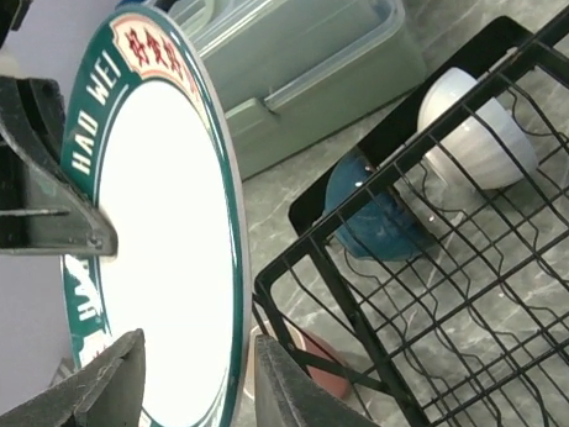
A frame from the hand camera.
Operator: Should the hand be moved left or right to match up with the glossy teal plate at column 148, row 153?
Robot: left
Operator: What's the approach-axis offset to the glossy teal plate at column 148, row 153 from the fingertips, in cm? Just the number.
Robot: 11.1
